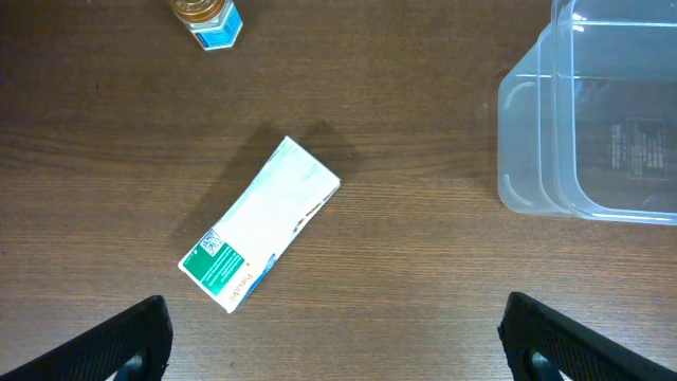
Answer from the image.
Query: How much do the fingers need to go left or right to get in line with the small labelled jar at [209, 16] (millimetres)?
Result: 94 mm to the left
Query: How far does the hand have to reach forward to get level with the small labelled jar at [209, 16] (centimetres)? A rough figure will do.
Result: 21 cm
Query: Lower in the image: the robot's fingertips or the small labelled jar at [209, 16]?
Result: the robot's fingertips
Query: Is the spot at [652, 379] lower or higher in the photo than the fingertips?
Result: lower
